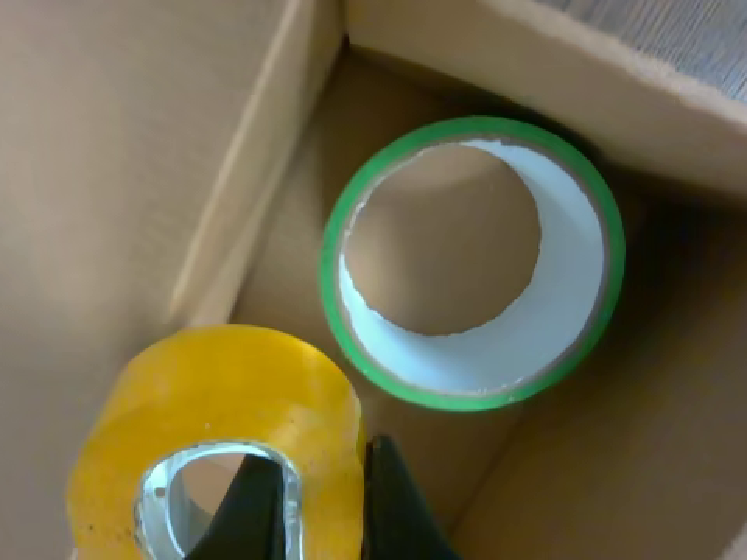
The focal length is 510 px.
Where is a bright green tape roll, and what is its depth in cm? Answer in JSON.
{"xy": [480, 367], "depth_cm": 17.9}
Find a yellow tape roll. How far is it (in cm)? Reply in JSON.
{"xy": [231, 383], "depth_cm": 8.2}
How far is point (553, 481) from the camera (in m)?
0.174
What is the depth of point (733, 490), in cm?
11.3
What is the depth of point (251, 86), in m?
0.090
